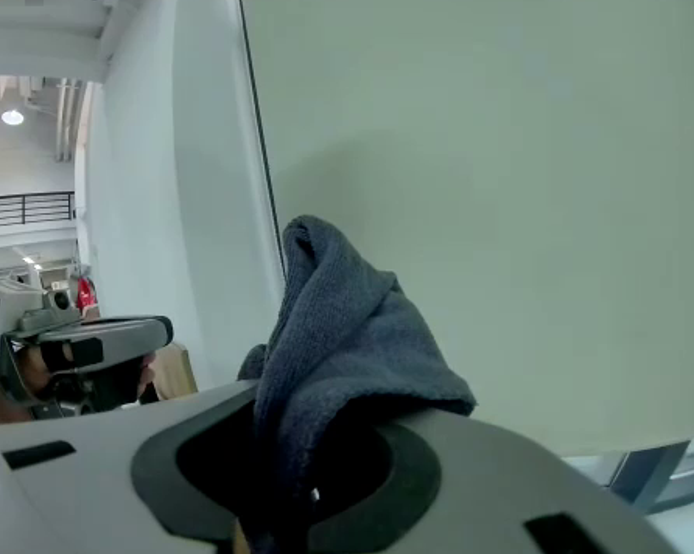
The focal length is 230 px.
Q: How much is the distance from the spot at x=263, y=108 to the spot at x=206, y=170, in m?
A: 0.242 m
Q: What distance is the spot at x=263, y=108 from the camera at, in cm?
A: 49.0 cm
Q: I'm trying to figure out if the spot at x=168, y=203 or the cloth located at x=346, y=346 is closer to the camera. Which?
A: The cloth located at x=346, y=346
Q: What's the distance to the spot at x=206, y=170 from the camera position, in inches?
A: 16.0 in
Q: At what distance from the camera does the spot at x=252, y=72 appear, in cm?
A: 48.2 cm
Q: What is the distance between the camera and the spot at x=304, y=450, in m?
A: 0.069 m
